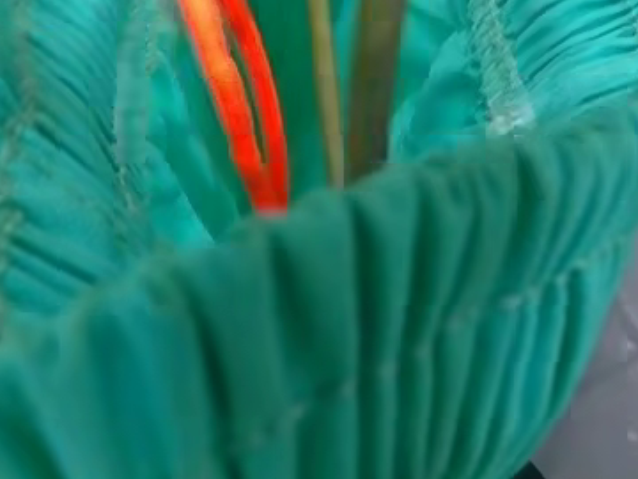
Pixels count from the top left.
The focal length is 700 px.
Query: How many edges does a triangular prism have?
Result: Nine edges
Query: Is pixel 185,419 more remote from the camera than pixel 94,25? (Y/N)
Result: N
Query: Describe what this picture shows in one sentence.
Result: A close-up of gathered teal-green fabric with an elastic-looking edge, with a bright orange-red loop and two thin brownish strips showing behind it.
Query: Camera distance of pixel 631,39? Roughly is fine.
Result: 4 inches
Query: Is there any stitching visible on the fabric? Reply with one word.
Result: Yes
Query: Camera-to-shorts located at 250,348 range? Roughly is fine.
Result: 2 inches
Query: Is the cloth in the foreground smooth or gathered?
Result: Gathered into folds
Query: Could you check which is nearer to the camera, pixel 475,66 or pixel 583,306?
Result: pixel 583,306
